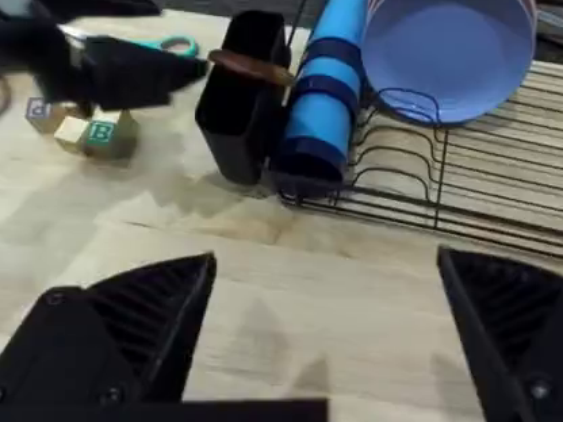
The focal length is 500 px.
What's the camera depth reading for the rack @ (x=517, y=169) in inches? Digits only.

22.0

Check whether the distance from the camera to the spot at (x=426, y=181) is below 10 inches.

no

Please report the distance between the lens and the holder @ (x=240, y=107). In inches, please. Digits only.

20.9

